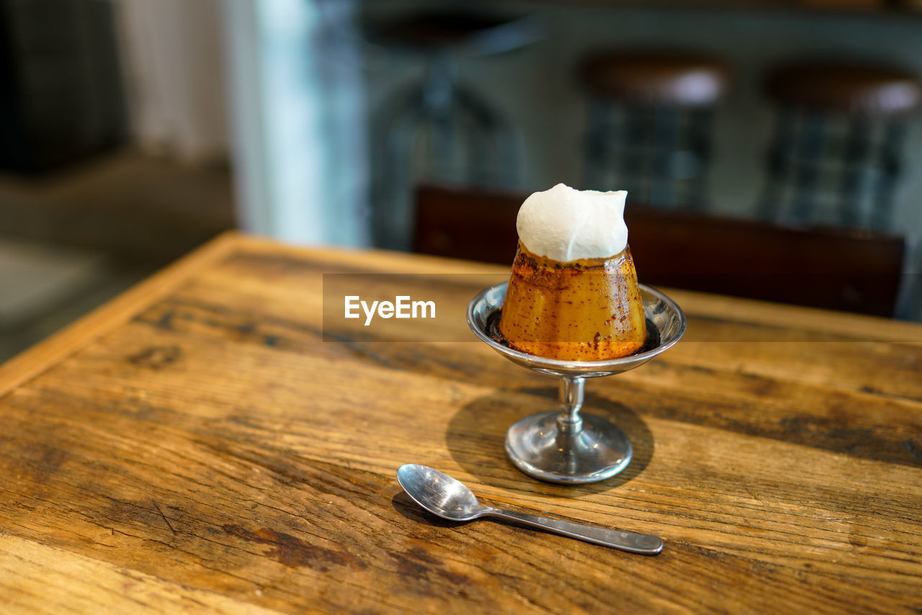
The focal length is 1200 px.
the silver dessert dish at pixel column 565, row 426 depth estimate: 65 cm
the chair backrest at pixel column 691, row 252 depth estimate: 86 cm
the custard dessert at pixel column 573, row 279 depth estimate: 60 cm
the metal spoon at pixel column 470, row 510 depth estimate: 60 cm
the point at column 809, row 248 depth estimate: 83 cm
